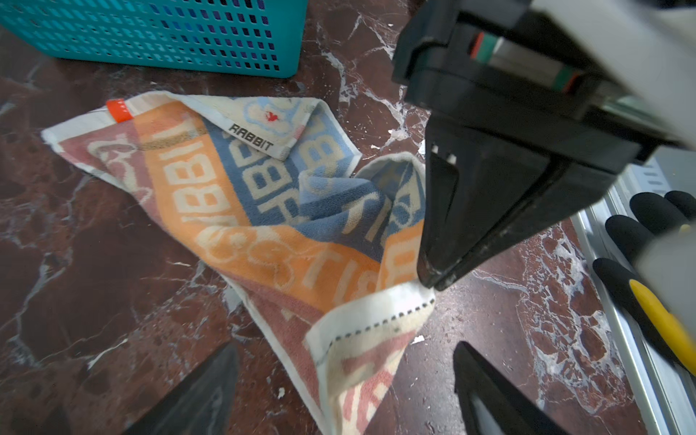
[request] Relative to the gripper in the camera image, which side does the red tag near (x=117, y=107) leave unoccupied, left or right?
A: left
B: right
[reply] B: right
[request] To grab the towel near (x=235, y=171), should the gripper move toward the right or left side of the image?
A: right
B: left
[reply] B: left
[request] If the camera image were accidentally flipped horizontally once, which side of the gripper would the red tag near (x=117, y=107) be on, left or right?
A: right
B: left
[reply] A: right
